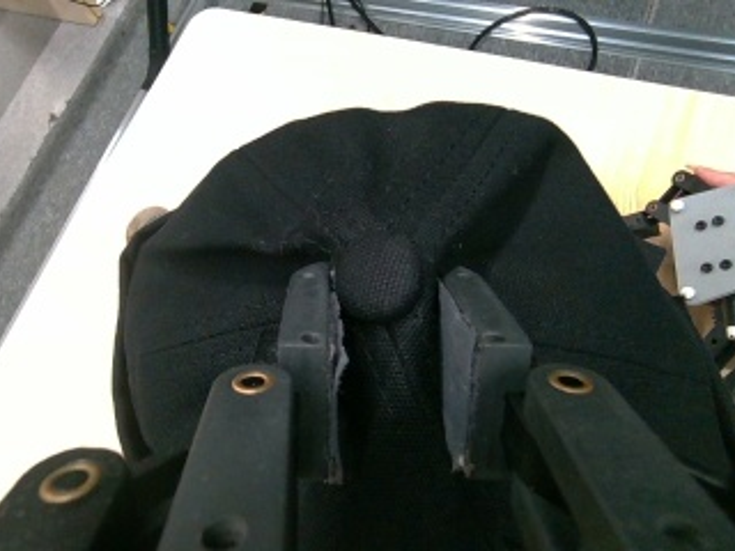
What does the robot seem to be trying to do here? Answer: Grasp the cap by its top button
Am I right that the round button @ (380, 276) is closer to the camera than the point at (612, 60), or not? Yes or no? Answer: yes
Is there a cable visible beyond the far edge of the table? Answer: Yes, a dark curved cable.
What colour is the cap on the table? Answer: The cap is black.
